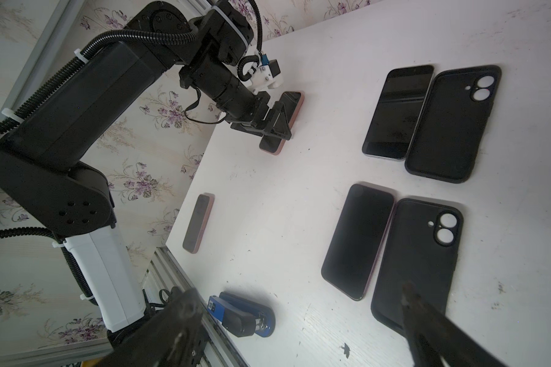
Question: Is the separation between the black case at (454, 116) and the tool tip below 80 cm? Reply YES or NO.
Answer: YES.

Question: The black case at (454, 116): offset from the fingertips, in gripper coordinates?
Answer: 21.3 cm to the right, 3.6 cm up, 22.0 cm forward.

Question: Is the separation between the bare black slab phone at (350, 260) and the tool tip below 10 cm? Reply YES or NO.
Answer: NO.

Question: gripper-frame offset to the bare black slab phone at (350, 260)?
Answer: 7.8 cm to the right, 14.2 cm down, 15.5 cm forward.

